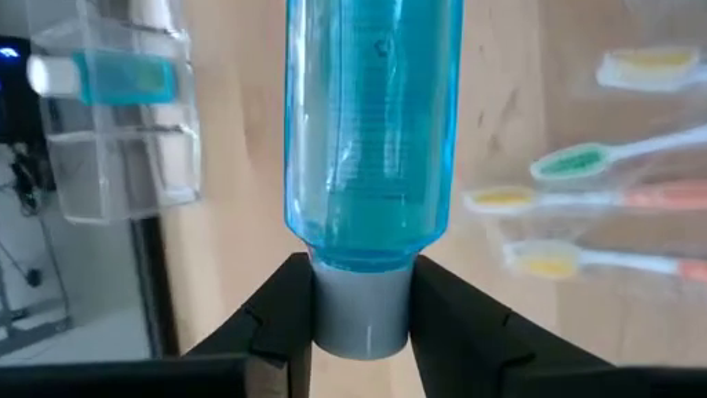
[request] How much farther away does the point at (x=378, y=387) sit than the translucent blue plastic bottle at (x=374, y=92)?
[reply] 19.6 cm
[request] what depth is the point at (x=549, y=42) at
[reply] 20.1 cm
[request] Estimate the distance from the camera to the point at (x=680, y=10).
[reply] 17.5 cm
